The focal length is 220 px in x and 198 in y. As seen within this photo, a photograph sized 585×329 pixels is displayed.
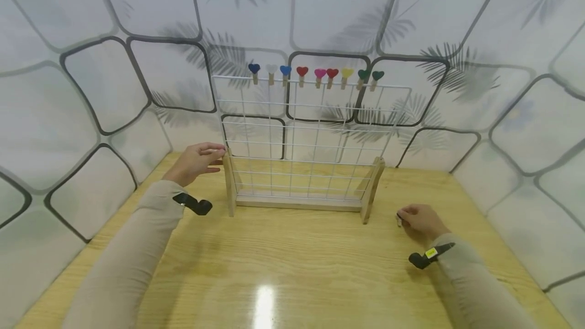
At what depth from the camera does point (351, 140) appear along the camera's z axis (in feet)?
2.249

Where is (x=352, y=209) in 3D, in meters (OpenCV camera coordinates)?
(0.168, 0.139, 0.601)

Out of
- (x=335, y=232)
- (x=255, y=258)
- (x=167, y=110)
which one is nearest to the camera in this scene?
(x=255, y=258)

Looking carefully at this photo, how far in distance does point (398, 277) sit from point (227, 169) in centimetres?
45.4

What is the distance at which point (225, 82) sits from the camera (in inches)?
22.06

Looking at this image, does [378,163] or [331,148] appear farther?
[331,148]

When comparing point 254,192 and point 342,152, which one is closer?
point 254,192

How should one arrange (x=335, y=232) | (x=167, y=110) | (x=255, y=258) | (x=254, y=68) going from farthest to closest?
(x=167, y=110) → (x=335, y=232) → (x=255, y=258) → (x=254, y=68)

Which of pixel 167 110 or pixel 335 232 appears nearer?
pixel 335 232

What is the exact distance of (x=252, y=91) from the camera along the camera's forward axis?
0.578 metres

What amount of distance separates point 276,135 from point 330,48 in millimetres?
296

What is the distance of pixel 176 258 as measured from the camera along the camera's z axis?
0.468 meters

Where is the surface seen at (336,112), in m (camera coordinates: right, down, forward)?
(0.125, -0.160, 0.614)

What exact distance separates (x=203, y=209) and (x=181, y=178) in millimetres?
75

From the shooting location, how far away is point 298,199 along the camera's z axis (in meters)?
0.596

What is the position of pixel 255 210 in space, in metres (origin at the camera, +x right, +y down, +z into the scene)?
(-0.097, 0.139, 0.587)

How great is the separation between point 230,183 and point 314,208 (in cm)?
23.6

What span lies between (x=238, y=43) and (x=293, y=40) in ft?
0.411

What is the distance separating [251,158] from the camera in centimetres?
72.8

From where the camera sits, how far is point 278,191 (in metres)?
0.591

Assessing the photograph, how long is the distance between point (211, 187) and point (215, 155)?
190mm

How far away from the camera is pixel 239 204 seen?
23.53 inches

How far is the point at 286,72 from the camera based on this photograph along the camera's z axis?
35.9 centimetres
